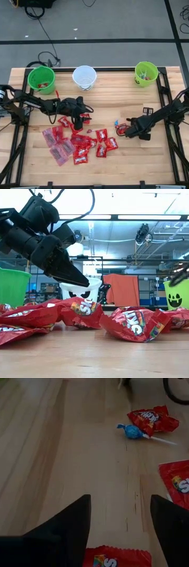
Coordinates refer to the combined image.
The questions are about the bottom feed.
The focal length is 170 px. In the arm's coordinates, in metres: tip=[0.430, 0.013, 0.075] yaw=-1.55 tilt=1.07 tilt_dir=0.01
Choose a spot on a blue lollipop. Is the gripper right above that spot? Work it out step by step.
Blue lollipop: at (133, 431)
Where the gripper would land: (116, 543)
Error right in the image ≈ 0.027 m
Error up in the image ≈ 0.151 m
Image right, in the arm's axes = (cos(yaw), sin(yaw)) = (cos(-1.55), sin(-1.55)) = (0.021, -1.000)
Image up, in the arm's axes = (-sin(yaw), cos(yaw)) = (1.000, 0.021)
Move = error right × image right + error up × image up = 0.027 × (0.021, -1.000) + 0.151 × (1.000, 0.021) = (0.152, -0.024) m
New position = tip + move = (0.430, 0.013) + (0.152, -0.024) = (0.582, -0.011) m
Length of the move = √(0.152² + (-0.024)²) = 0.154 m
Lined up (within 0.02 m)? 0.154 ≥ 0.02, so no
